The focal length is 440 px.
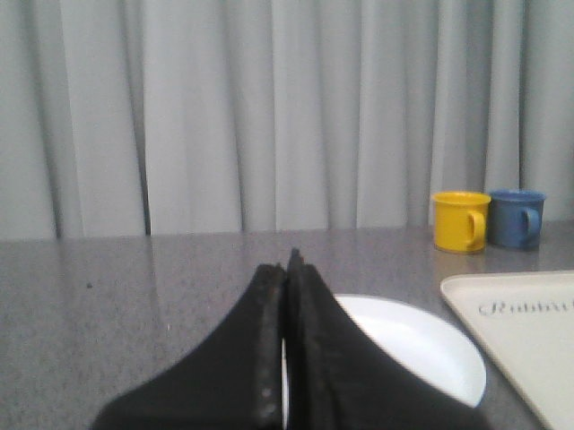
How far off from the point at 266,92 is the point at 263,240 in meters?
0.234

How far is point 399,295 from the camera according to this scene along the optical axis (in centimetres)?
46.9

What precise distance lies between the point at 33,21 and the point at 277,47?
37.5 cm

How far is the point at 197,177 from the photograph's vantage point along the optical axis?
2.330ft

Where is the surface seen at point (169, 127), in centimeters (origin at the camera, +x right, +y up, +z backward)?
(-18.5, 10.6, -69.2)

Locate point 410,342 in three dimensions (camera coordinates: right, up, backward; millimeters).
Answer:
(102, -122, -367)

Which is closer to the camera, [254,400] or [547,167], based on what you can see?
[254,400]

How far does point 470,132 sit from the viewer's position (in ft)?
2.329

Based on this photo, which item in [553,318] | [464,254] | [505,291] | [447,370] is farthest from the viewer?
[464,254]

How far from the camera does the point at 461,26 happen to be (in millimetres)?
668

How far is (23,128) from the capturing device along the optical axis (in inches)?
27.11

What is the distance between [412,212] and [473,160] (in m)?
0.130

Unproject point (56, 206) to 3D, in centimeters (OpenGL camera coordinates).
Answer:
(-38.2, -1.9, -73.4)

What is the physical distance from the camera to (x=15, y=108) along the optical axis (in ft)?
2.236

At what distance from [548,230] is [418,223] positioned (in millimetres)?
191

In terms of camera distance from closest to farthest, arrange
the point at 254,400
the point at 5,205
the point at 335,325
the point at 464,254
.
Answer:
the point at 254,400 < the point at 335,325 < the point at 464,254 < the point at 5,205

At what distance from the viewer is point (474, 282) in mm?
469

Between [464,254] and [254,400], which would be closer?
[254,400]

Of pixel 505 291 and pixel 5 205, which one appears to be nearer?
pixel 505 291

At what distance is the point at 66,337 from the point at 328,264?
305 millimetres

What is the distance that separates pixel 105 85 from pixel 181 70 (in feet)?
0.392

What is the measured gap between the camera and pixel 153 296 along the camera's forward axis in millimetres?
485

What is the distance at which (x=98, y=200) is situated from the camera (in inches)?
28.18
